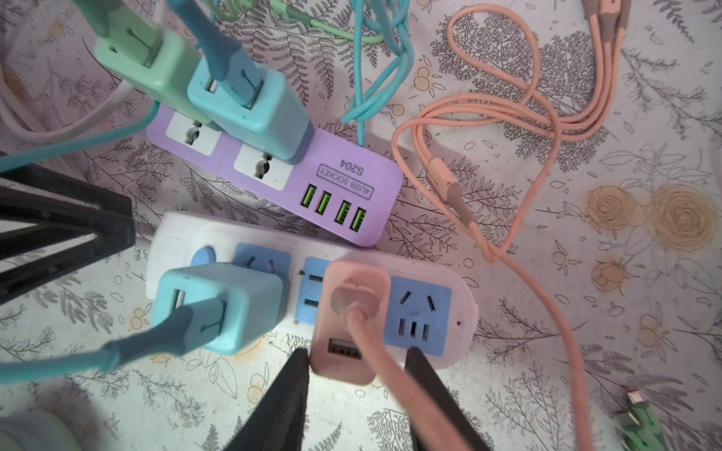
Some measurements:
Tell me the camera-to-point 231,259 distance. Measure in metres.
About 0.148 m
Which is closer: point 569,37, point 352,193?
Point 352,193
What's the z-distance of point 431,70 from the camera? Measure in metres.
About 0.178 m
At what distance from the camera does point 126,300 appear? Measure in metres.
About 0.181 m
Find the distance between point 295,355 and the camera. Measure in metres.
About 0.087 m
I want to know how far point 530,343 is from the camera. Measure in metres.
About 0.156 m
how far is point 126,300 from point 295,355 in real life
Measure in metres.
About 0.171 m
